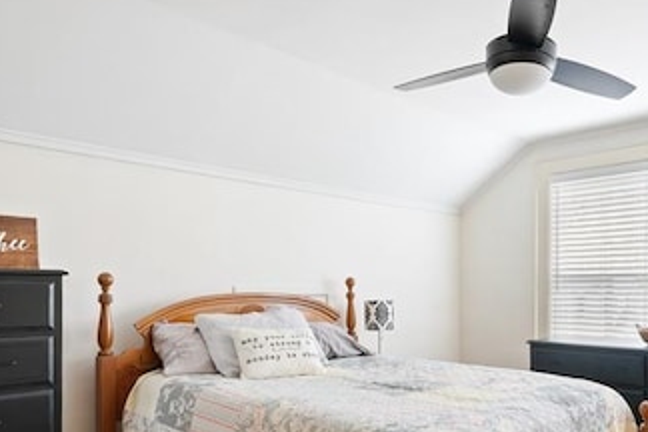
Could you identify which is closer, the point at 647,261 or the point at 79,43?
the point at 79,43

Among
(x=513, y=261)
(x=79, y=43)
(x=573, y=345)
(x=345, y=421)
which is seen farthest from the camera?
(x=513, y=261)

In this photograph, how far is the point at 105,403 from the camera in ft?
9.79

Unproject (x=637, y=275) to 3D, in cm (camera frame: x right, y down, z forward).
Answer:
(228, 41, 378)

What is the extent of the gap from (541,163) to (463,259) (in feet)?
3.67

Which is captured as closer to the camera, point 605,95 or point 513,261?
point 605,95

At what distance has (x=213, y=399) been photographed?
2.42 m

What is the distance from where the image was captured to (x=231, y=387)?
8.22 ft

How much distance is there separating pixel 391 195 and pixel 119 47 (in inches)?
87.1

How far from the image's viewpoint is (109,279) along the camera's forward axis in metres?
3.07

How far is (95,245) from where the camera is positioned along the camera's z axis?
10.6 ft

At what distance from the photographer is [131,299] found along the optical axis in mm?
3297

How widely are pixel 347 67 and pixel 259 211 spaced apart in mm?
1111

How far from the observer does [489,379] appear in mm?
2514

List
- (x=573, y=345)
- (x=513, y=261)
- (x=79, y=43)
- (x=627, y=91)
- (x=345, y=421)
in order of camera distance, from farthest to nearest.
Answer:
(x=513, y=261) → (x=573, y=345) → (x=79, y=43) → (x=627, y=91) → (x=345, y=421)

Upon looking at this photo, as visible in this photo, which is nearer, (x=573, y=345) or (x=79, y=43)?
(x=79, y=43)

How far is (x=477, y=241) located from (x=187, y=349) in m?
2.87

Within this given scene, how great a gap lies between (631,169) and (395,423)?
10.2 ft

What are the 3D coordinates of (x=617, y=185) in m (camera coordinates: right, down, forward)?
(2.19, -0.24, 3.99)

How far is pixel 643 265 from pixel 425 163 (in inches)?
70.6

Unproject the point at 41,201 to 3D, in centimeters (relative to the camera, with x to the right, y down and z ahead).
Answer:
(-133, -4, 314)

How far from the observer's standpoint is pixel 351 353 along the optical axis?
3.48m

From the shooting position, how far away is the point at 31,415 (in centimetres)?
249
